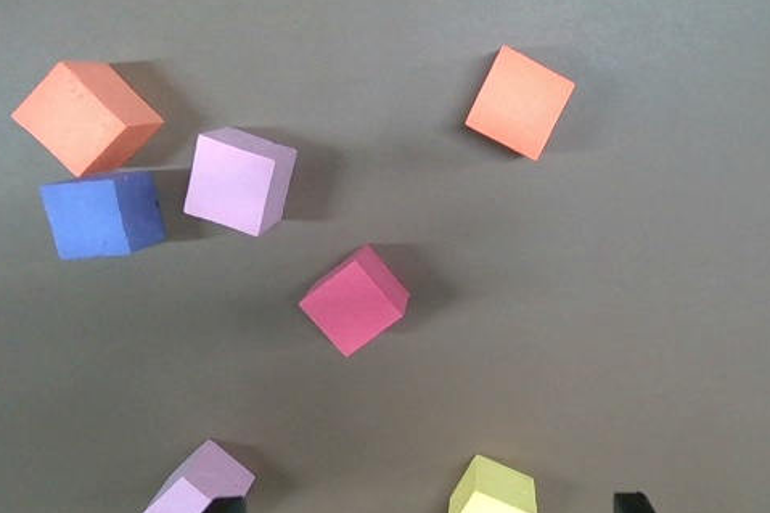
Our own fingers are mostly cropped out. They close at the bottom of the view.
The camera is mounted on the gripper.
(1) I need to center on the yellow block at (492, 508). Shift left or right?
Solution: right
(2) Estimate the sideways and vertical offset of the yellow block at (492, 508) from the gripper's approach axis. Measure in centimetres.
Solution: right by 3.2 centimetres, down by 19.3 centimetres
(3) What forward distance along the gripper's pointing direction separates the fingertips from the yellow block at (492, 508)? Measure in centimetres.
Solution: 37.5 centimetres
